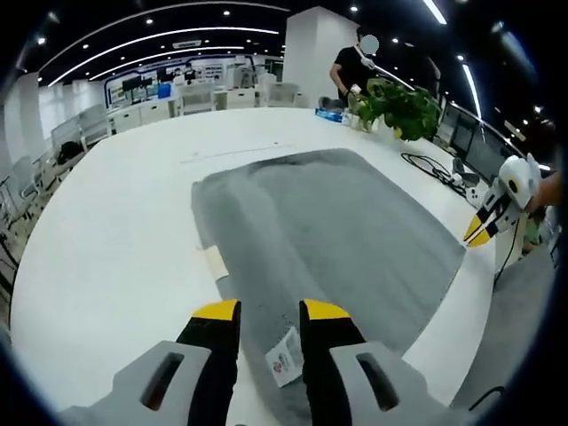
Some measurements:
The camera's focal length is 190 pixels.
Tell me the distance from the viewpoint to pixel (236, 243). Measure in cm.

about 20.7 cm

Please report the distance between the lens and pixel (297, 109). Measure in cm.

about 98.4 cm

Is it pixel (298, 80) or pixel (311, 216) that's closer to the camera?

pixel (311, 216)

